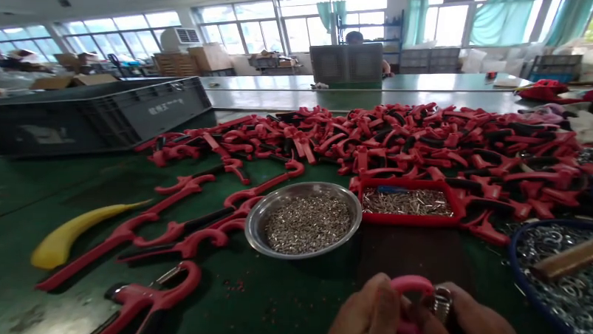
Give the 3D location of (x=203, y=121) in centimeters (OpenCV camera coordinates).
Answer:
(-48.6, -33.2, 134.5)

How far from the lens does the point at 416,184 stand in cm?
44.2

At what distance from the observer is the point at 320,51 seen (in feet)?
5.51

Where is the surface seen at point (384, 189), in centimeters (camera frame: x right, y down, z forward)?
(18.3, 6.3, 46.7)

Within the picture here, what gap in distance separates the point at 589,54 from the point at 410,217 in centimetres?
693.6

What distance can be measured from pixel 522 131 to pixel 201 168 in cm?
89.1

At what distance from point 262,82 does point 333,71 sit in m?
6.14

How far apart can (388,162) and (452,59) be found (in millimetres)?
5668

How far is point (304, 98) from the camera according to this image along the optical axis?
715.1cm

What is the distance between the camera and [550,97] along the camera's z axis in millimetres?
847

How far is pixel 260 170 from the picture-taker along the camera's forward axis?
675mm

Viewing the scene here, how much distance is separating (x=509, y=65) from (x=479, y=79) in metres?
0.80

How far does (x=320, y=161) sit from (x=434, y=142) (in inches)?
11.85

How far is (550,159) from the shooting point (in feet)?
1.42

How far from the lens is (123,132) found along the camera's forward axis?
87.3 cm

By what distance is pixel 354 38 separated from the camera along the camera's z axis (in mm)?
2045

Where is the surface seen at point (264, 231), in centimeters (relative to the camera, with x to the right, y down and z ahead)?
(-4.6, 14.1, 44.1)

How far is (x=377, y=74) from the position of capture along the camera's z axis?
175.1cm
